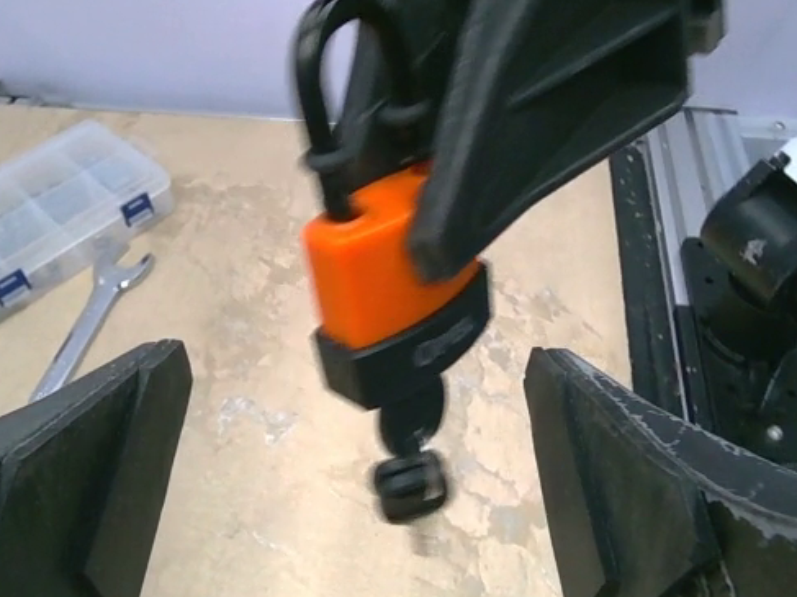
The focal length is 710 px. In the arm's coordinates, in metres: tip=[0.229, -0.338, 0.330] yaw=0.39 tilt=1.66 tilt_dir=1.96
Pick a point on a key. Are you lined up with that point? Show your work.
Key: at (409, 478)
Where the gripper would land, going straight down: (354, 363)
Gap right in the picture ≈ 0.010 m
Gap up in the picture ≈ 0.001 m
Picture right, in the arm's axes = (cos(yaw), sin(yaw)) = (cos(0.39), sin(0.39)) = (0.925, 0.380)
Picture up, in the arm's axes = (-sin(yaw), cos(yaw)) = (-0.380, 0.925)
Move = gap right * picture right + gap up * picture up = 0.010 * (0.925, 0.380) + 0.001 * (-0.380, 0.925) = (0.009, 0.005) m
Goal = tip + move = (0.229, -0.338) + (0.009, 0.005) = (0.238, -0.333) m
Distance to move = sqrt(0.009^2 + 0.005^2) = 0.010 m
Lined up (within 0.02 m)? 0.010 < 0.02, so yes
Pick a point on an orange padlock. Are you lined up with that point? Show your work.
Orange padlock: at (391, 267)
Where the gripper would land, going straight down: (354, 363)
Gap right in the picture ≈ 0.009 m
Gap up in the picture ≈ 0.009 m
Picture right, in the arm's axes = (cos(yaw), sin(yaw)) = (cos(0.39), sin(0.39)) = (0.925, 0.380)
Picture up, in the arm's axes = (-sin(yaw), cos(yaw)) = (-0.380, 0.925)
Move = gap right * picture right + gap up * picture up = 0.009 * (0.925, 0.380) + 0.009 * (-0.380, 0.925) = (0.005, 0.012) m
Goal = tip + move = (0.229, -0.338) + (0.005, 0.012) = (0.234, -0.326) m
Distance to move = sqrt(0.005^2 + 0.012^2) = 0.013 m
Lined up (within 0.02 m)? 0.013 < 0.02, so yes
